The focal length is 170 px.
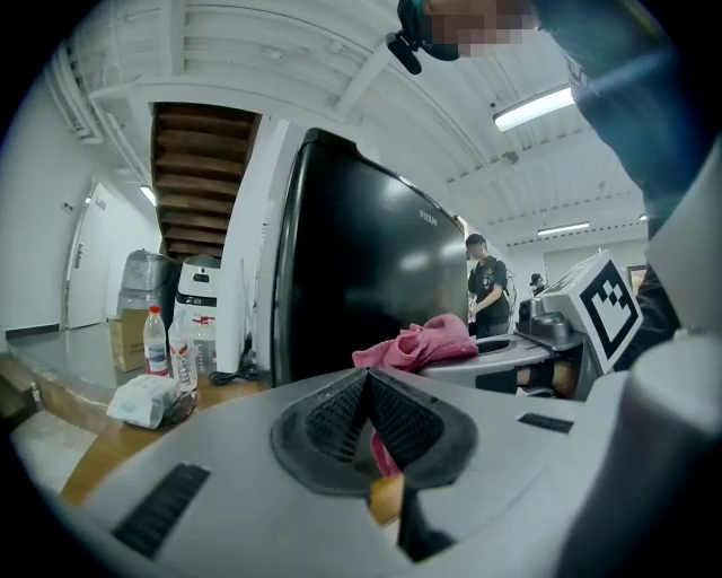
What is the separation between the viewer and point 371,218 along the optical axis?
20.0 centimetres

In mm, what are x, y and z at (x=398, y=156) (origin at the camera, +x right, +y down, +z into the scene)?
(404, -1462, 1679)

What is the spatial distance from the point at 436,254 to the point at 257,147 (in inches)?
64.00

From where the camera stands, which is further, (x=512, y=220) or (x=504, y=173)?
(x=512, y=220)

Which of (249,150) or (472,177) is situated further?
(472,177)

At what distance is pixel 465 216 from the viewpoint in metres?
2.764

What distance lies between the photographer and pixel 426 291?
10.32 inches

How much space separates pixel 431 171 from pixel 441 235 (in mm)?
2364

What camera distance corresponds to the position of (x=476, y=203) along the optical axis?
261.5 centimetres

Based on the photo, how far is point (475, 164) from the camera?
1.779 metres

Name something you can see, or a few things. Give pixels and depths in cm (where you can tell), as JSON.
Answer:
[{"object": "pink cloth", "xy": [417, 338]}, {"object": "white pack", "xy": [140, 399]}, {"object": "fridge", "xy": [350, 271], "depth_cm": 18.1}]

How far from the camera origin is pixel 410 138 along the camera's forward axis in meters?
1.593

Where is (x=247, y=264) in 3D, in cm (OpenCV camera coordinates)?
(-98.4, -15.6, 128.0)

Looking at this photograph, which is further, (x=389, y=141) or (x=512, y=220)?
(x=512, y=220)

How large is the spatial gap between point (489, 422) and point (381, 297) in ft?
0.532

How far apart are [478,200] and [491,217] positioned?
779 mm

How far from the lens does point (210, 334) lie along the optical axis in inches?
43.29

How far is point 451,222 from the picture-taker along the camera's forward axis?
12.93 inches
